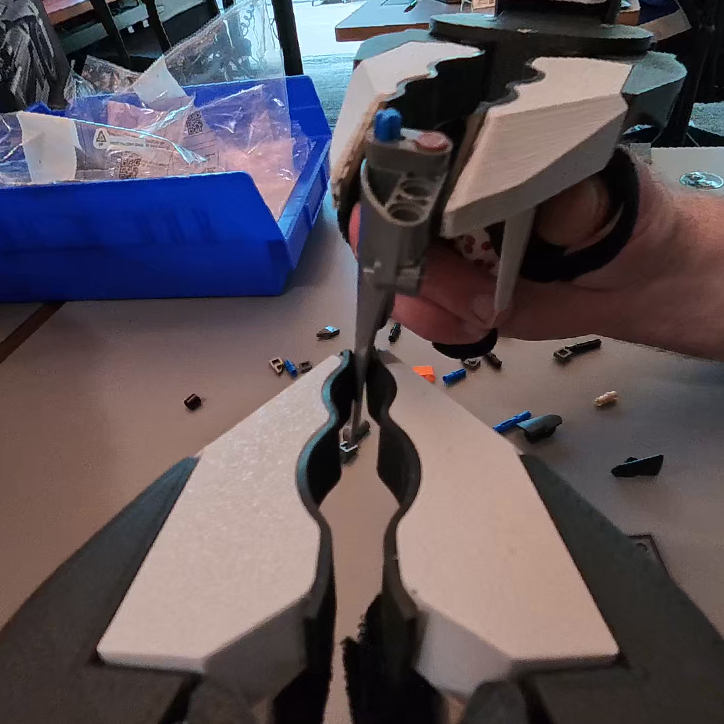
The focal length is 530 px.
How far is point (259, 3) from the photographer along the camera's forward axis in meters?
0.490

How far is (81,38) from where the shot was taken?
2086 millimetres

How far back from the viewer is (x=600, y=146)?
126 mm

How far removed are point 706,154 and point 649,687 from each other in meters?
0.614

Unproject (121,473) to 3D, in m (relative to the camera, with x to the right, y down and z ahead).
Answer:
(-0.141, 0.067, 0.306)

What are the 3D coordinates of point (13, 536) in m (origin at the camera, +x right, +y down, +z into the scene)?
(-0.188, 0.095, 0.280)

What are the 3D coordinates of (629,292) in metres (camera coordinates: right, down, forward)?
(0.124, -0.030, 0.249)

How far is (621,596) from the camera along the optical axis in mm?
68

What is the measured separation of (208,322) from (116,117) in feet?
0.676

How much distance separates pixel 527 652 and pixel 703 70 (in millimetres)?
2007

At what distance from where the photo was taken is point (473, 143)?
0.104 m

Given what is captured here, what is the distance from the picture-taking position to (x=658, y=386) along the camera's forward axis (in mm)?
313

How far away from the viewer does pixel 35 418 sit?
1.151 ft

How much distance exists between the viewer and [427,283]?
203 millimetres

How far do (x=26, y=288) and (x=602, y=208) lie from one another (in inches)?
17.87

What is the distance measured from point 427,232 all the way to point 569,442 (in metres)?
0.229

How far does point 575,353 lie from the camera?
341mm
